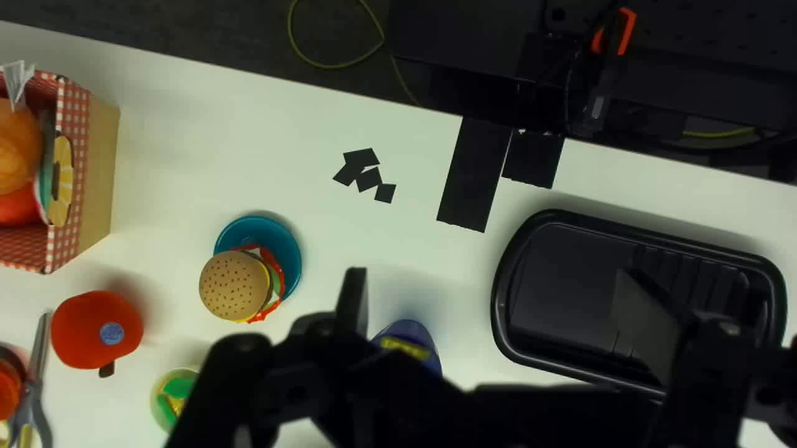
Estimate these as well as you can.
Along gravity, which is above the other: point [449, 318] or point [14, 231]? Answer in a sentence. Point [14, 231] is higher.
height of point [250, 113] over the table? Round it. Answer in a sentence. It's 0.00 m up.
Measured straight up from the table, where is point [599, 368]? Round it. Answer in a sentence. It's 0.02 m up.
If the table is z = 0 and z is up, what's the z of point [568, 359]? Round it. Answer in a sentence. Its height is 0.02 m.
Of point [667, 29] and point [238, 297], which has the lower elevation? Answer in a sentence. It's point [667, 29].
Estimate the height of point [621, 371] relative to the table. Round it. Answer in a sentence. Its height is 0.02 m.
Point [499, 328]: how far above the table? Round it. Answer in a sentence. Its height is 0.02 m.
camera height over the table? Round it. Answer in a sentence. It's 0.47 m up.
